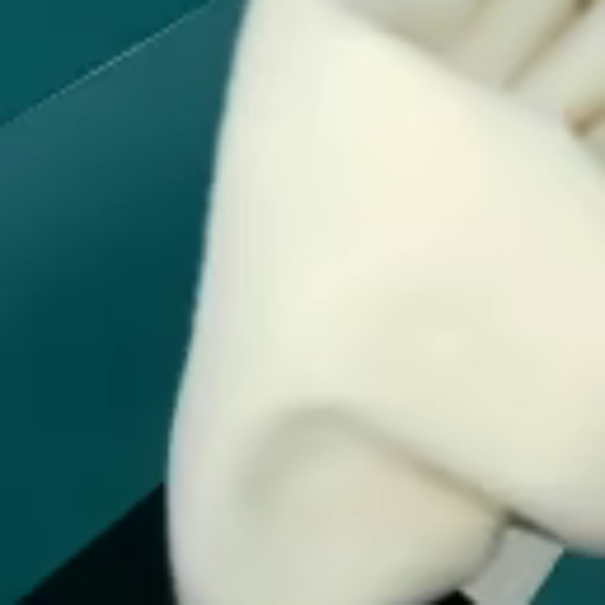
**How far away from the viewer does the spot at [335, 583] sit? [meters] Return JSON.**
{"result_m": 0.106}

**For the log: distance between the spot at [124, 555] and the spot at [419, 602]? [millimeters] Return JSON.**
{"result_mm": 36}

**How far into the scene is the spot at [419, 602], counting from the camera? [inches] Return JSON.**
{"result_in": 4.4}

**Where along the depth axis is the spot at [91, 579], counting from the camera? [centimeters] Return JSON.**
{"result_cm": 12.0}

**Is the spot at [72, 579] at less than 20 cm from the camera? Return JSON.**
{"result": true}

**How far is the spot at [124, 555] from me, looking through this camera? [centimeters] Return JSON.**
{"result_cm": 12.6}

